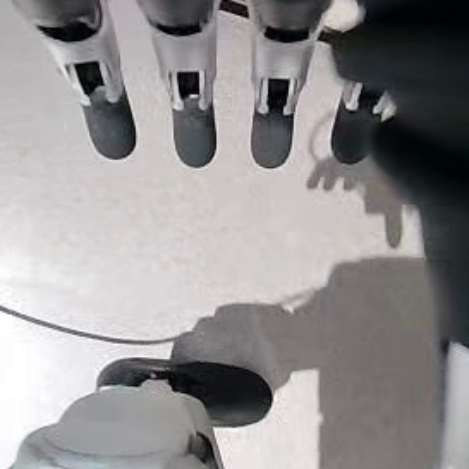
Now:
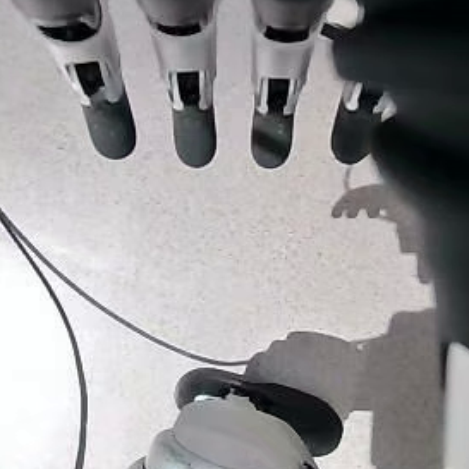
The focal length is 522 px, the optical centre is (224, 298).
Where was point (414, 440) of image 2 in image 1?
[345, 393]
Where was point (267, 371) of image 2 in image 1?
[192, 351]
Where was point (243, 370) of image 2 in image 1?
[169, 351]
